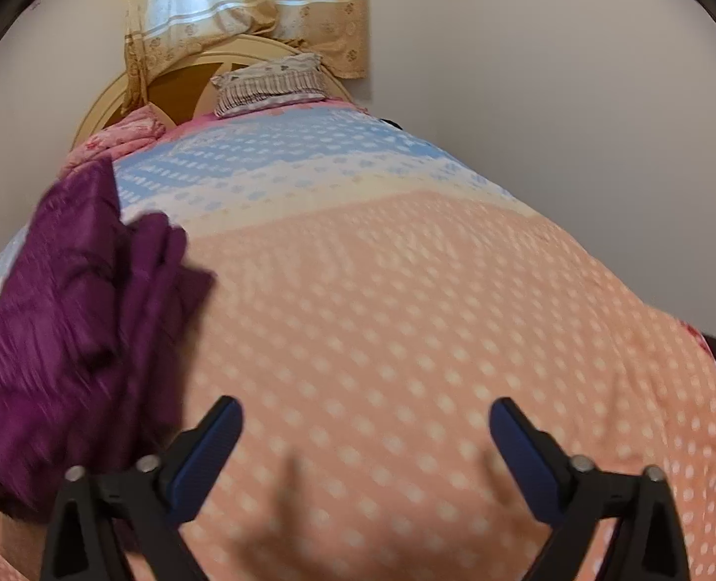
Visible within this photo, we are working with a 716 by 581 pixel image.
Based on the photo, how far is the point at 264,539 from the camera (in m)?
0.110

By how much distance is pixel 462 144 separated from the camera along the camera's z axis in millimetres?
1601

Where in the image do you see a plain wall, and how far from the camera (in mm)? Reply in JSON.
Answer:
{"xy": [571, 124], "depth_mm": 856}

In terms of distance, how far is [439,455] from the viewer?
0.477ft

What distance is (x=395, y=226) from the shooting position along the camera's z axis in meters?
0.325

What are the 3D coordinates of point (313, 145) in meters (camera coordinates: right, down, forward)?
(-0.097, -0.318, 0.608)

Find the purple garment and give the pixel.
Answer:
(74, 312)

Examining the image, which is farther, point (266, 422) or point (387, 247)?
point (387, 247)

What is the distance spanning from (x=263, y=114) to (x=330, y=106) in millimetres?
290

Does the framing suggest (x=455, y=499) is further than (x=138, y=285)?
No

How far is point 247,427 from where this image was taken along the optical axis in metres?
0.159

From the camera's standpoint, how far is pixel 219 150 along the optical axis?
2.229ft

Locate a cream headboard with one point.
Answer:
[103,108]

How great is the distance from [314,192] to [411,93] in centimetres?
171.8

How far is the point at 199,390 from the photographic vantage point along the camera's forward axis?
0.590 ft

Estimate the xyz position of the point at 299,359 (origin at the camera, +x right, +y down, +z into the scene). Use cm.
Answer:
(-3.9, 4.5, 19.5)

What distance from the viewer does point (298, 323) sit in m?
0.219

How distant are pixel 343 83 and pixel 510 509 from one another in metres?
1.970

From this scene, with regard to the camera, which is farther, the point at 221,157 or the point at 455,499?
the point at 221,157
